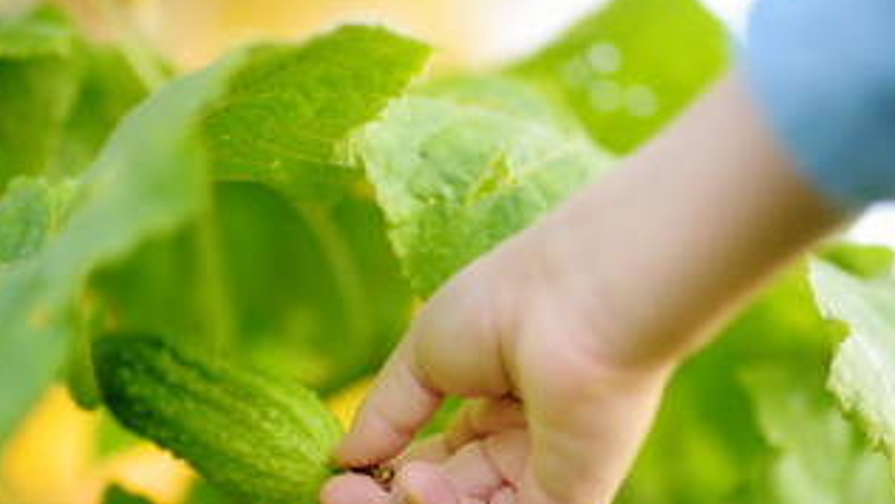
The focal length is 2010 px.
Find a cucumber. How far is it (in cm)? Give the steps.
Pixel: (222, 417)
Edges: (94, 355), (332, 474)
Span in pixels = √((332 − 94)² + (474 − 355)²) = 266 px
True span ≈ 7.4 cm
Depth = focal length × true span ÷ span in pixels = 2010 × 7.4 ÷ 266 = 55.9 cm
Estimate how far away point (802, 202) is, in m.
0.463
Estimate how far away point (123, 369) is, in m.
0.580
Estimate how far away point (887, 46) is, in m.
0.451
